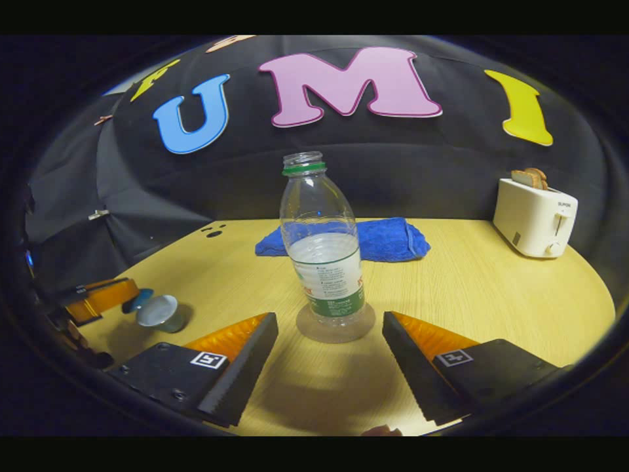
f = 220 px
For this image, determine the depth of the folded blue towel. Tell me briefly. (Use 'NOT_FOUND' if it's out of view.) Depth: 44.1cm.
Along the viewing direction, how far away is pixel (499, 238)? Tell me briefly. It's about 35.6cm away.
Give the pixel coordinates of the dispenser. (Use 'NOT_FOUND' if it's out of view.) NOT_FOUND
